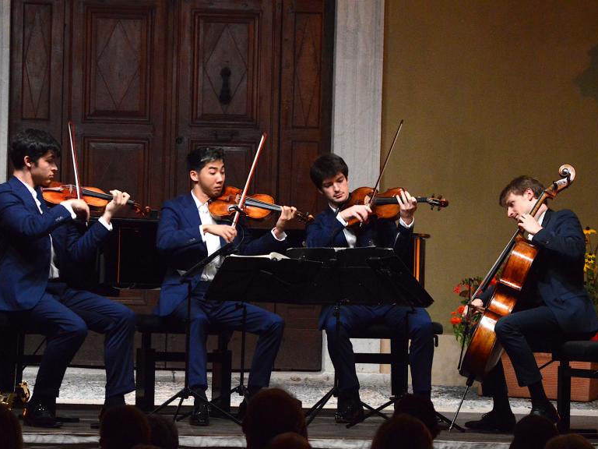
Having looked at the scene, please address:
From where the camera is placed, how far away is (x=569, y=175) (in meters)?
10.3

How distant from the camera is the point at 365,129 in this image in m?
14.5

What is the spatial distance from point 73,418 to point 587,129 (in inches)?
233

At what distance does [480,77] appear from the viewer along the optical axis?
579 inches

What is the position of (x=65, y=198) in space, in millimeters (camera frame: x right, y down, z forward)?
(-1201, -134, 10659)

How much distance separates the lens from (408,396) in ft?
23.2

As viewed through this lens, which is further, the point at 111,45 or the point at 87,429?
the point at 111,45

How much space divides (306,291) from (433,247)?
205 inches

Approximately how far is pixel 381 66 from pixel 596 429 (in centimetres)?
479

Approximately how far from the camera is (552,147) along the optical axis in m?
14.8

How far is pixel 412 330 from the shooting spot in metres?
10.4

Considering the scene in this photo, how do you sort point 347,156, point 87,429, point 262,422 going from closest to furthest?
point 262,422
point 87,429
point 347,156

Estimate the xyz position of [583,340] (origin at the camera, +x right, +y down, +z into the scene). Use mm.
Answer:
(1425, 579, 10443)

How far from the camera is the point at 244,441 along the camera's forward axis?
9.29 m

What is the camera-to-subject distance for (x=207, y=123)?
14772mm

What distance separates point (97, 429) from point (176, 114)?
5490 mm

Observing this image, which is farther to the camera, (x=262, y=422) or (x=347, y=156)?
(x=347, y=156)

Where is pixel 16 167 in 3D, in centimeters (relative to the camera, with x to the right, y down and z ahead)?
(-139, -28, 1023)

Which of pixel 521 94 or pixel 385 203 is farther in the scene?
pixel 521 94

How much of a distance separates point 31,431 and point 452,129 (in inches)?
239

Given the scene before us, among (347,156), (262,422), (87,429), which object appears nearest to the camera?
(262,422)

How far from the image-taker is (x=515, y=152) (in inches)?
580

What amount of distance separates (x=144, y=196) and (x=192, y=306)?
14.4 feet
